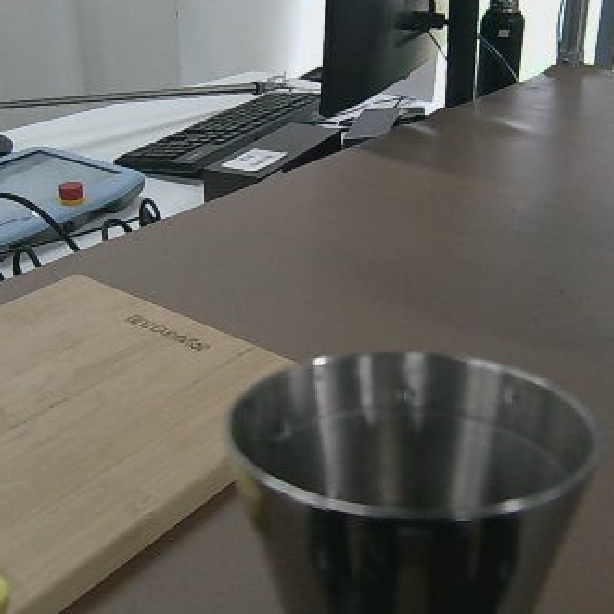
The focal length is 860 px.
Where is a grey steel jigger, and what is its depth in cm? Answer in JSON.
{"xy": [410, 485], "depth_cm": 19.5}
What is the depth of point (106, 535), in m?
0.383
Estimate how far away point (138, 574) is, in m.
0.384
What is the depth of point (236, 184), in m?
1.011
